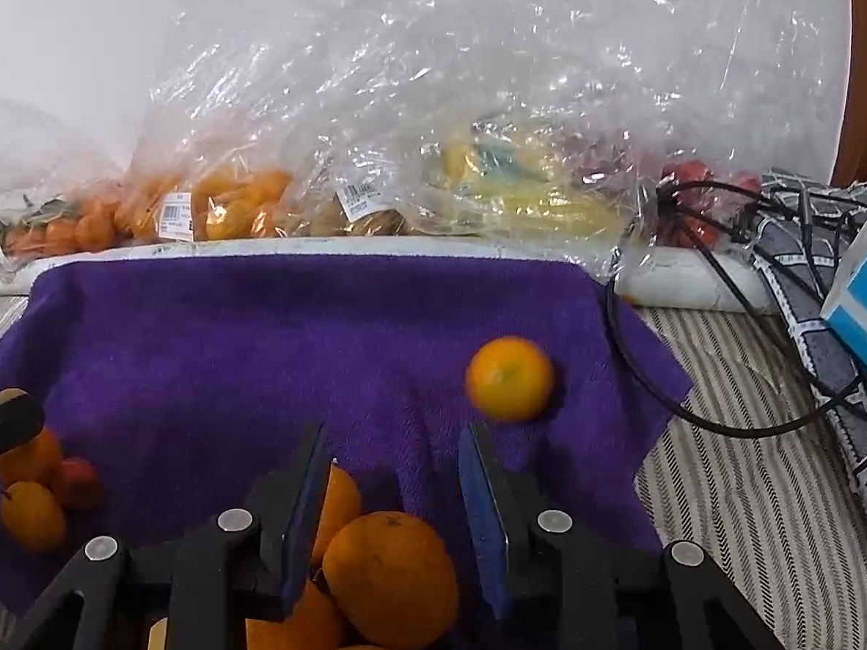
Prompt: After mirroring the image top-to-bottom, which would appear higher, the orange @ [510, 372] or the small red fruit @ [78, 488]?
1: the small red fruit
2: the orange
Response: 1

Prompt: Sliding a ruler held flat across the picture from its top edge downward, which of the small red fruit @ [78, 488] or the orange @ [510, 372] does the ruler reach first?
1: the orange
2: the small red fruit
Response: 1

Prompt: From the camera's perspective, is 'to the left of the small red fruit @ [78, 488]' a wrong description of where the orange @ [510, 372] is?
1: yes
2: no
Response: 1

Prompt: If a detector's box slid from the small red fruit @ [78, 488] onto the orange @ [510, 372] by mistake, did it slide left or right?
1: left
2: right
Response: 2

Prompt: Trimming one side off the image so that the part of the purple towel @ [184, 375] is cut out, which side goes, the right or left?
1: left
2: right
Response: 1

